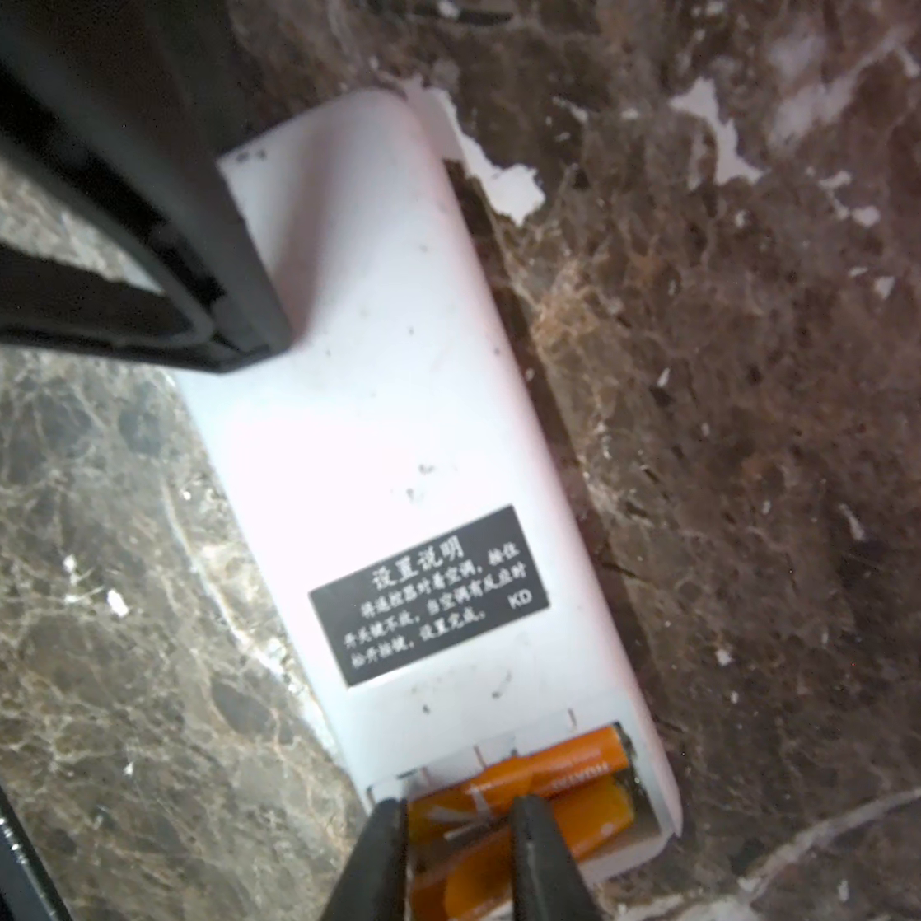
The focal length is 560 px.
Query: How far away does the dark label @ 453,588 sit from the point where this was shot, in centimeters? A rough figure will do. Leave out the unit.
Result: 9
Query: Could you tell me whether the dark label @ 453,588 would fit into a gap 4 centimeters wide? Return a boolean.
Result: True
